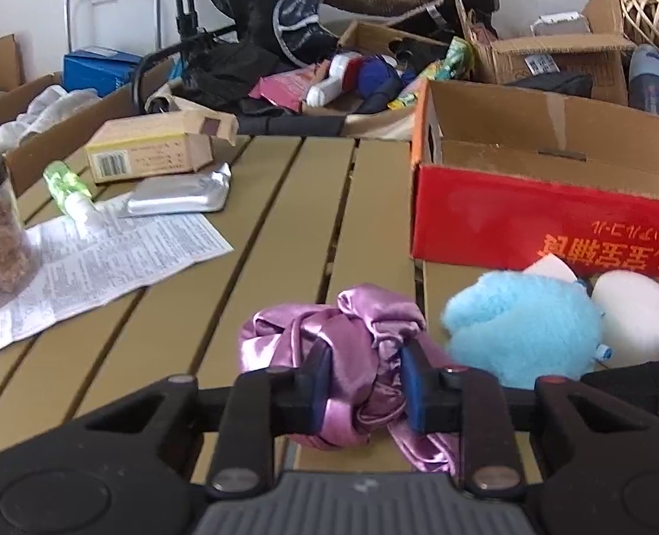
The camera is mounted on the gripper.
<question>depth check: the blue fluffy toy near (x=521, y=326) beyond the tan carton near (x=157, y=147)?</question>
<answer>No</answer>
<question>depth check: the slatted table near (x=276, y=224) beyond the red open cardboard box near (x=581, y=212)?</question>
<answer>Yes</answer>
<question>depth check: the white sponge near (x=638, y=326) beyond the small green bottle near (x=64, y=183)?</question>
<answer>No</answer>
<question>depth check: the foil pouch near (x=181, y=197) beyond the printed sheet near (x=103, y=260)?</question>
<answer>Yes</answer>
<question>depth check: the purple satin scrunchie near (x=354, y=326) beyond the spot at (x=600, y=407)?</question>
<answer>Yes</answer>
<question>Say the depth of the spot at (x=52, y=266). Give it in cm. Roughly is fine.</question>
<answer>30cm</answer>
